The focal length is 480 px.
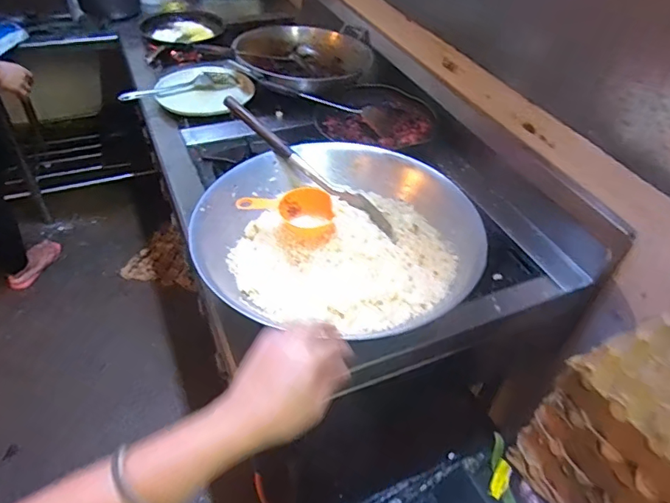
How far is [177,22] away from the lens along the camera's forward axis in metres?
1.589

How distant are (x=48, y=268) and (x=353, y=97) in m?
1.366

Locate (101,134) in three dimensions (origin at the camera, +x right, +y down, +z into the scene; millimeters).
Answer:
(-992, -495, 2055)

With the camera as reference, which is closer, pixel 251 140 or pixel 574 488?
pixel 574 488

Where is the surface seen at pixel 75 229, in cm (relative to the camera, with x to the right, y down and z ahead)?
(-107.1, -9.2, 199.9)

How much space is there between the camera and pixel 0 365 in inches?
61.69

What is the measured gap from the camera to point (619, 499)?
612mm

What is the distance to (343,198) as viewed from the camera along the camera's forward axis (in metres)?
0.896

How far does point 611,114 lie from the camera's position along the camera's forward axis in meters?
0.826

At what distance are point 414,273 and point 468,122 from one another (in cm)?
52.1

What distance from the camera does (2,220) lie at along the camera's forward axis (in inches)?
75.15

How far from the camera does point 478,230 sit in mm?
796

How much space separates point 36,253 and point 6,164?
14.83 inches

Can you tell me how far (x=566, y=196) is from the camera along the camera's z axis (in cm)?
95.5

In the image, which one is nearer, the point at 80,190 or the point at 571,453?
the point at 571,453

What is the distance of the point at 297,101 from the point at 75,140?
1.388 metres

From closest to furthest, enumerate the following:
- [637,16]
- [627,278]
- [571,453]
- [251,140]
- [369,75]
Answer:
[571,453] < [637,16] < [627,278] < [251,140] < [369,75]

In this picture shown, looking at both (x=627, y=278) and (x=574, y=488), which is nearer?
(x=574, y=488)

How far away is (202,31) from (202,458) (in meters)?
1.523

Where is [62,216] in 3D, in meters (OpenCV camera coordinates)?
(-1.132, -0.146, 2.015)

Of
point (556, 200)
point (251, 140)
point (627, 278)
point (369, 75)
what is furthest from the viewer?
point (369, 75)

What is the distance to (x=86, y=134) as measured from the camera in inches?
85.27

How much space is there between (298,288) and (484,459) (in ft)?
1.342
